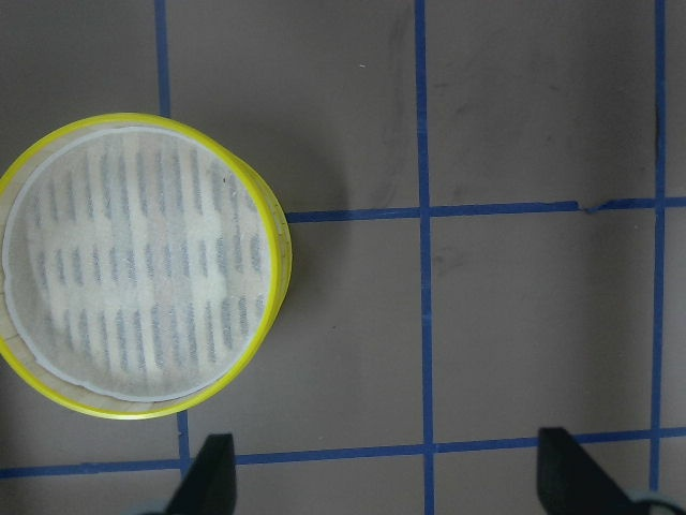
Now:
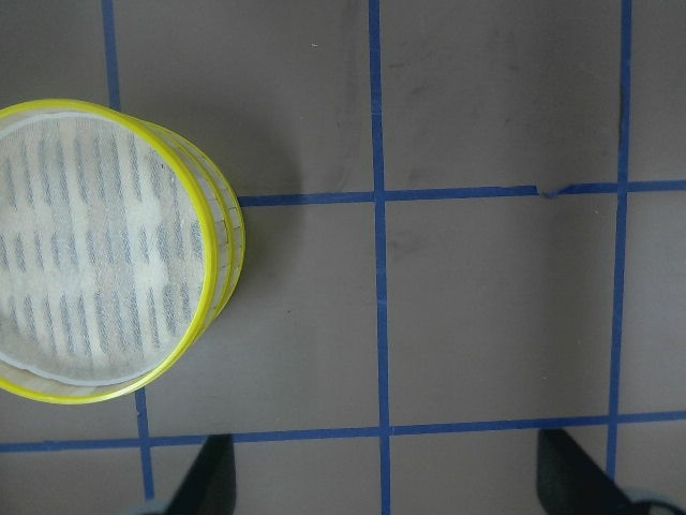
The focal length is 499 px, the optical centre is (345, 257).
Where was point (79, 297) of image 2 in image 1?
[136, 311]
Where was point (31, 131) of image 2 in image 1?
[95, 145]
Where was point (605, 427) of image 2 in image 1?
[647, 441]
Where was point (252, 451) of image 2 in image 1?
[295, 470]
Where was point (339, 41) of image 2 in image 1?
[386, 62]
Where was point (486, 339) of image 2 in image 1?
[529, 354]
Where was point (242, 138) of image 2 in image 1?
[290, 156]
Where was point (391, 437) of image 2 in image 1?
[435, 454]
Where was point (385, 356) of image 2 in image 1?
[429, 372]
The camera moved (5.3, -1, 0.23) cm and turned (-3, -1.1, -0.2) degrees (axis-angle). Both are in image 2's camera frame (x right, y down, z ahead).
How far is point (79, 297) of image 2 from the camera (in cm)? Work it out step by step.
Same point in image 1: (136, 311)
Lens distortion: small
With the camera's turn undone = (136, 311) rotated by (3, 1.1, 0.2) degrees = (148, 284)
Shift in x = 148 - 79 = 69 px
Pixels from centre = 148 - 345 = -197 px
Depth = (focal length * move right - pixels from centre * move ahead) / shift = (499 * 5.3 - (-197) * 0.23) / 69 = (2644.7 - (-45.31)) / 69 = 2690.01 / 69 = 39.0 cm
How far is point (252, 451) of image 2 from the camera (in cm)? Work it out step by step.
Same point in image 1: (295, 470)
Lens distortion: small
With the camera's turn undone = (295, 470) rotated by (3, 1.1, 0.2) degrees = (305, 439)
Shift in x = 305 - 252 = 53 px
Pixels from centre = 305 - 345 = -40 px
Depth = (focal length * move right - pixels from centre * move ahead) / shift = (499 * 5.3 - (-40) * 0.23) / 53 = (2644.7 - (-9.2)) / 53 = 2653.9 / 53 = 50.1 cm
